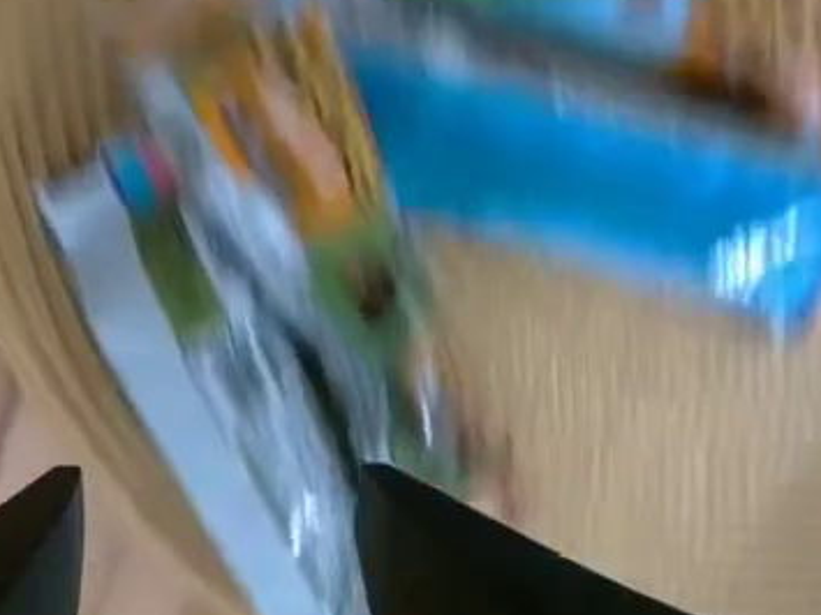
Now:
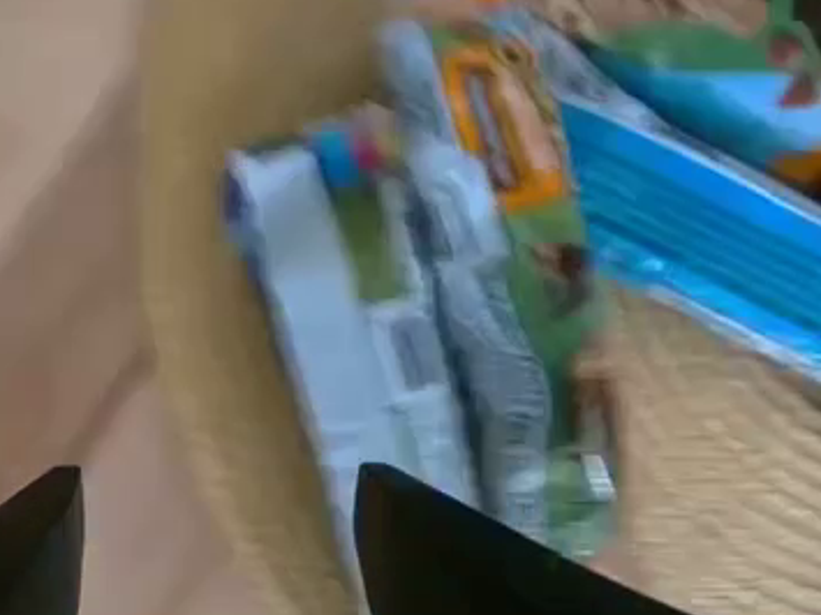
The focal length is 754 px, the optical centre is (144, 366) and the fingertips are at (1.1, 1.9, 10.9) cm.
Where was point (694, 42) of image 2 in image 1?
out of view
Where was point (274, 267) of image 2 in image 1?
[93, 312]
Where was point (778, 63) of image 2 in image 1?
out of view
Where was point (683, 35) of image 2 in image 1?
out of view
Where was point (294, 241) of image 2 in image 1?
[108, 278]
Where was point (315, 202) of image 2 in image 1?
[118, 232]
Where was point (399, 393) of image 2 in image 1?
[234, 418]
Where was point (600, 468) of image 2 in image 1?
[454, 440]
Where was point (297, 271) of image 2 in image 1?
[117, 309]
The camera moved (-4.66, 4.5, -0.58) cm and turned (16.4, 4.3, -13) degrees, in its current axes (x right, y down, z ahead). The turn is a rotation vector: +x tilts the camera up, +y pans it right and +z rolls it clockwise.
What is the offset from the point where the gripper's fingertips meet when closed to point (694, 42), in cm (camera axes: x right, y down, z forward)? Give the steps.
Same point in image 1: out of view, so can't triangulate
Estimated depth ≈ 14.3 cm
Right of the camera ≈ 10.6 cm
Down from the camera ≈ -6.2 cm
From the fingertips = (right, down, depth) - fingertips = (10.6, -6.2, 14.3) - (1.1, 1.9, 10.9) = (9.5, -8.1, 3.4) cm
Between the fingers? no
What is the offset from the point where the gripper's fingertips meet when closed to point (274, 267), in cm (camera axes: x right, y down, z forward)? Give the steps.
Same point in image 1: (93, 312)
Lens distortion: small
With the camera's turn undone = (93, 312) rotated by (-16.4, -4.3, 13) degrees = (23, 512)
Disparity in x = 23 - 274 = -251 px
Pixels from centre = 23 - 144 = -121 px
Depth = (focal length × move right - pixels from centre × move ahead) / disparity = (754 × (-4.66) - (-121) × (-0.58)) / (-251) = (-3513.64 - 70.18) / (-251) = -3583.82 / (-251) = 14.3 cm
Right of the camera = (x - centre x) × depth / focal length = (274 - 144) × 14.3 / 754 = 2.5 cm
Down from the camera = (y - centre y) × depth / focal length = (267 - 366) × 14.3 / 754 = -1.9 cm
From the fingertips = (right, down, depth) - fingertips = (2.5, -1.9, 14.3) - (1.1, 1.9, 10.9) = (1.4, -3.8, 3.4) cm
Between the fingers? no
